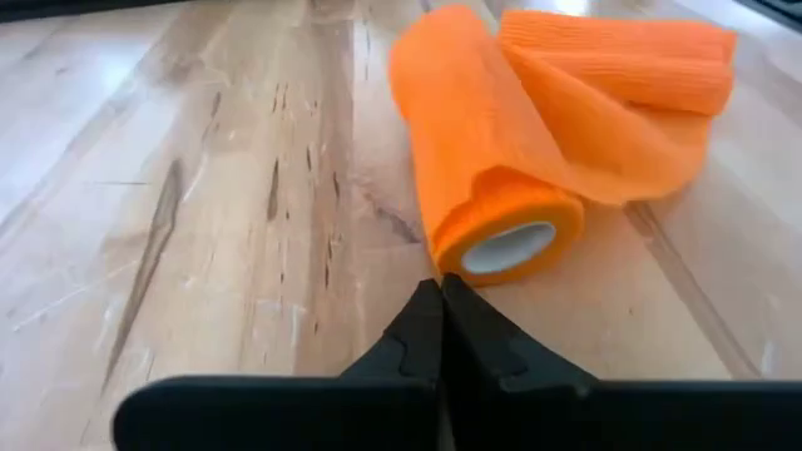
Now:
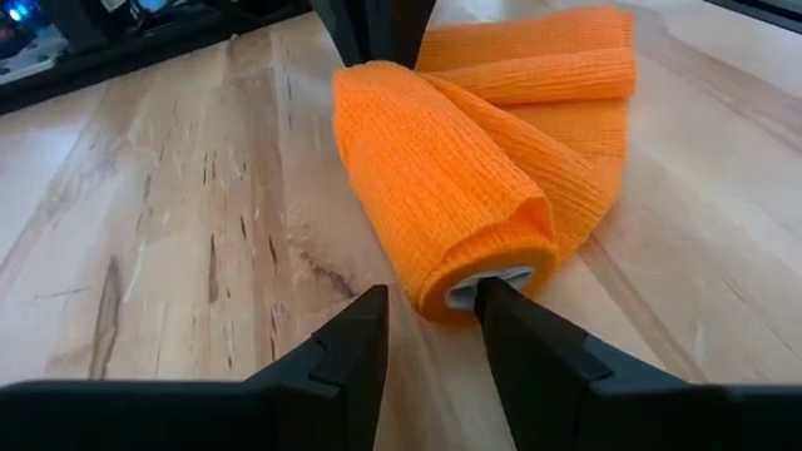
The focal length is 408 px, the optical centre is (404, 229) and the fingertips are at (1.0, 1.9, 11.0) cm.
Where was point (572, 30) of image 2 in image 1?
[669, 38]
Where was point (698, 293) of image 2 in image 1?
[770, 311]
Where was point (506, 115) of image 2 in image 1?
[584, 89]
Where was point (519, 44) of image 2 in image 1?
[616, 39]
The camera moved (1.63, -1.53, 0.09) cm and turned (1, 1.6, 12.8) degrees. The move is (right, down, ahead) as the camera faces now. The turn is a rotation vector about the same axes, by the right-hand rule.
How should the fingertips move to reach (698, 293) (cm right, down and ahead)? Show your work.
In image 1: (770, 311)
Lens distortion: small
Corrected for the turn = (770, 311) rotated by (-1, -1.6, -12.8) degrees = (760, 236)
Parallax in x = 760 - 698 = 62 px
Pixels from centre = 760 - 404 = 356 px
Depth = (focal length * move right - pixels from centre * move ahead) / parallax = (408 * 1.63 - 356 * 0.09) / 62 = (665.04 - 32.04) / 62 = 633 / 62 = 10.2 cm
Right of the camera: about 7.5 cm
Down from the camera: about 1.6 cm
From the fingertips = (right, down, depth) - fingertips = (7.5, 1.6, 10.2) - (1.0, 1.9, 11.0) = (6.5, -0.3, -0.8) cm
Between the fingers? no
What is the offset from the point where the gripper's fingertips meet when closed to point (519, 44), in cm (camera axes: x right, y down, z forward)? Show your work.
In image 1: (616, 39)
Lens distortion: small
Corrected for the turn = (616, 39) rotated by (-1, -1.6, -12.8) degrees = (555, 10)
Parallax in x = 555 - 519 = 36 px
Pixels from centre = 555 - 404 = 151 px
Depth = (focal length * move right - pixels from centre * move ahead) / parallax = (408 * 1.63 - 151 * 0.09) / 36 = (665.04 - 13.59) / 36 = 651.45 / 36 = 18.1 cm
Right of the camera = (x - centre x) * depth / focal length = (519 - 404) * 18.1 / 408 = 5.1 cm
Down from the camera = (y - centre y) * depth / focal length = (44 - 229) * 18.1 / 408 = -8.2 cm
From the fingertips = (right, down, depth) - fingertips = (5.1, -8.2, 18.1) - (1.0, 1.9, 11.0) = (4.1, -10.1, 7.1) cm
Between the fingers? no
